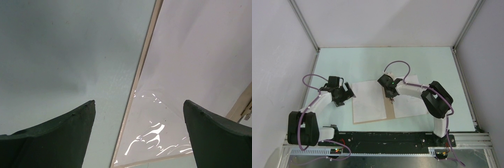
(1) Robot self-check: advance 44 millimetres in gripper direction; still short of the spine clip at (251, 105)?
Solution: yes
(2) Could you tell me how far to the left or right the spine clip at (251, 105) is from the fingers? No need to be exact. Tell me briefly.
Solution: Looks like 237 millimetres right.
